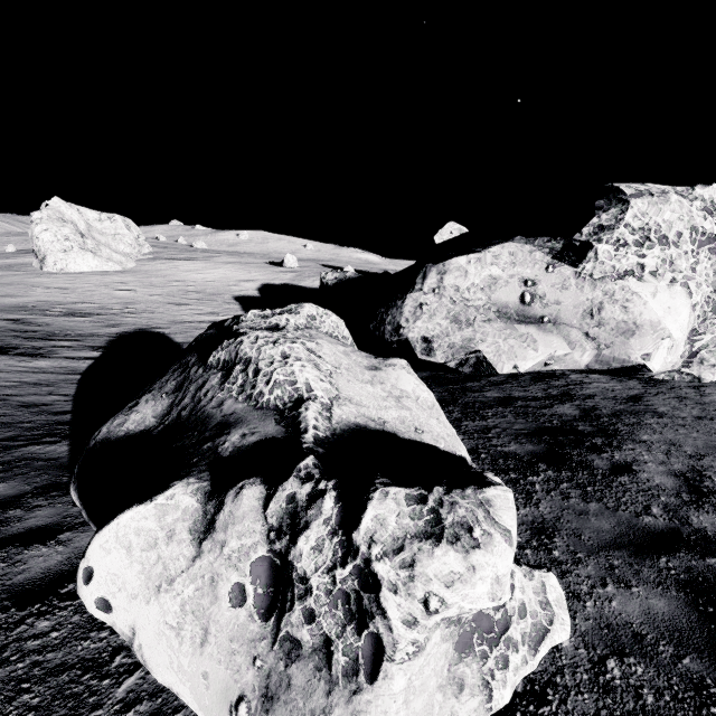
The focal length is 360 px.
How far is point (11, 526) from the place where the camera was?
4.27 meters

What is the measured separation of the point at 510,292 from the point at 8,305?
96.7 ft

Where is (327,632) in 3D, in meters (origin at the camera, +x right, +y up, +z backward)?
(-0.18, -1.57, -2.05)

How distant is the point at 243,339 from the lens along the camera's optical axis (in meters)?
4.48

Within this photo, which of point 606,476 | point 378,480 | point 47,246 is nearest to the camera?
point 378,480

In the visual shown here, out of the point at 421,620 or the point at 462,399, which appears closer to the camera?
the point at 421,620

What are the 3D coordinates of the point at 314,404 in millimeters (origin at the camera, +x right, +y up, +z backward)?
(-438, -472, -3639)

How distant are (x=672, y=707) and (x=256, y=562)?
3333 millimetres

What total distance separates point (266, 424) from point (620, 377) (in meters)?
16.4

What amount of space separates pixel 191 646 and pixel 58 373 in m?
14.2

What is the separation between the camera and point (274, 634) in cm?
223

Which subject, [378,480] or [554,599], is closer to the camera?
[378,480]

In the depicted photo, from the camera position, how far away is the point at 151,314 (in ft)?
84.9

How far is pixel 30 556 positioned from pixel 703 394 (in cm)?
1806

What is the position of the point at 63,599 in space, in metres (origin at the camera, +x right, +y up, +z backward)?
(-2.74, -2.24, -3.33)

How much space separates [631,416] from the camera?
1009cm

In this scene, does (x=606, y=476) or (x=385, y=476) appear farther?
(x=606, y=476)

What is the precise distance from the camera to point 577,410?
1063 cm

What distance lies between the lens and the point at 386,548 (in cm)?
195

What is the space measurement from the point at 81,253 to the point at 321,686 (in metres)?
47.6

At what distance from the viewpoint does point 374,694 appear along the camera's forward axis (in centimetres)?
186

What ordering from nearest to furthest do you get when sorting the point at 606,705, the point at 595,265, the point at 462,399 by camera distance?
the point at 606,705, the point at 462,399, the point at 595,265

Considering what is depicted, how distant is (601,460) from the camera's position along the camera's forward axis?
7.21m
